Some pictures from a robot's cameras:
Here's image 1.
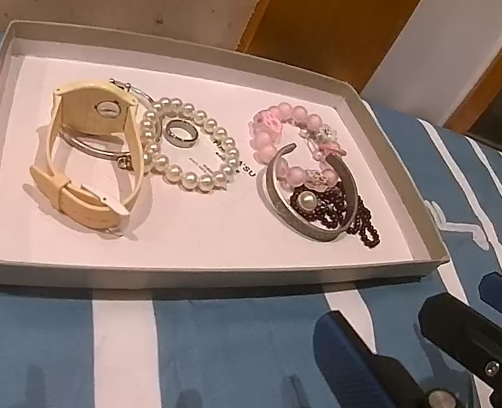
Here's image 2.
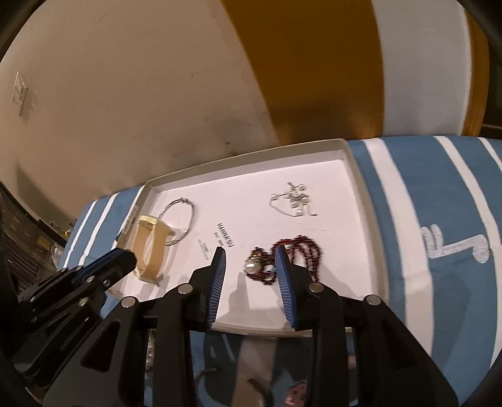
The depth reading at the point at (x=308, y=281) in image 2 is 8.5 centimeters.
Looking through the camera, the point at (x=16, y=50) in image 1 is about 23.5 centimeters away.
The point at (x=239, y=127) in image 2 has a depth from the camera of 27.8 centimeters.
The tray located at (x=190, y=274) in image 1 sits 17.2 centimeters from the camera.
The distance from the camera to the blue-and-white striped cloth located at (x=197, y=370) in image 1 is 17.0 centimeters.
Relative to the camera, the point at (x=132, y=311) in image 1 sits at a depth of 17.2 centimeters.
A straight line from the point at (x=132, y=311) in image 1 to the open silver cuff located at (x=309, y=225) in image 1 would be 12.2 centimeters long.
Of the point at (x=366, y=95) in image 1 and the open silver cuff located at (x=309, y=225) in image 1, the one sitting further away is the point at (x=366, y=95) in image 1.
